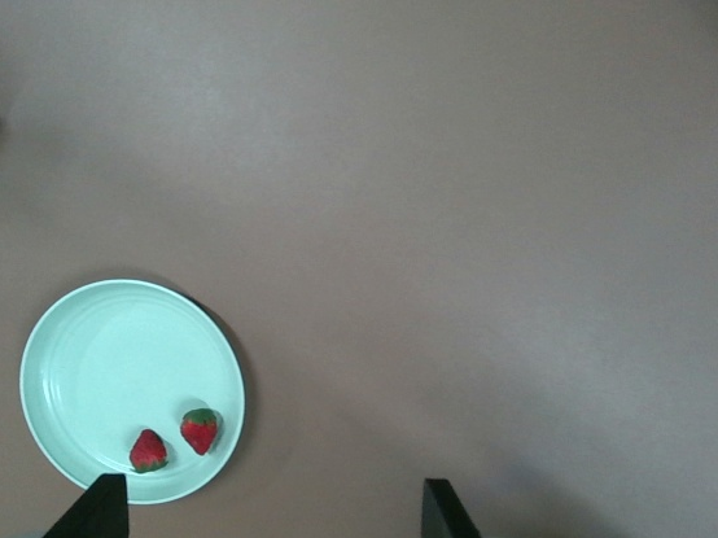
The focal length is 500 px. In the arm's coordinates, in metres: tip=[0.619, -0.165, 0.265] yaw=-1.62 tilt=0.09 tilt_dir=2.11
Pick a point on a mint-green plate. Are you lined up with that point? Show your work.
Mint-green plate: pixel (123, 355)
Where the gripper would land: (318, 346)
Gap right in the picture ≈ -0.173 m
Gap up in the picture ≈ -0.009 m
Picture right, in the arm's axes = (cos(yaw), sin(yaw)) = (cos(-1.62), sin(-1.62)) = (-0.049, -0.999)
Picture up, in the arm's axes = (-sin(yaw), cos(yaw)) = (0.999, -0.049)
Move = gap right · picture right + gap up · picture up = -0.173 · (-0.049, -0.999) + (-0.009) · (0.999, -0.049) = (-0.001, 0.173) m
Goal = tip + move = (0.619, -0.165) + (-0.001, 0.173) = (0.618, 0.008) m
Distance to move = √((-0.001)² + 0.173²) = 0.173 m
Lined up (within 0.02 m)? 0.173 ≥ 0.02, so no
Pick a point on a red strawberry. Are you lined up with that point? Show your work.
Red strawberry: pixel (197, 427)
Where the gripper would land: (318, 346)
Gap right in the picture ≈ -0.102 m
Gap up in the picture ≈ -0.065 m
Picture right, in the arm's axes = (cos(yaw), sin(yaw)) = (cos(-1.62), sin(-1.62)) = (-0.049, -0.999)
Picture up, in the arm's axes = (-sin(yaw), cos(yaw)) = (0.999, -0.049)
Move = gap right · picture right + gap up · picture up = -0.102 · (-0.049, -0.999) + (-0.065) · (0.999, -0.049) = (-0.060, 0.105) m
Goal = tip + move = (0.619, -0.165) + (-0.060, 0.105) = (0.559, -0.060) m
Distance to move = √((-0.060)² + 0.105²) = 0.121 m
Lined up (within 0.02 m)? 0.121 ≥ 0.02, so no
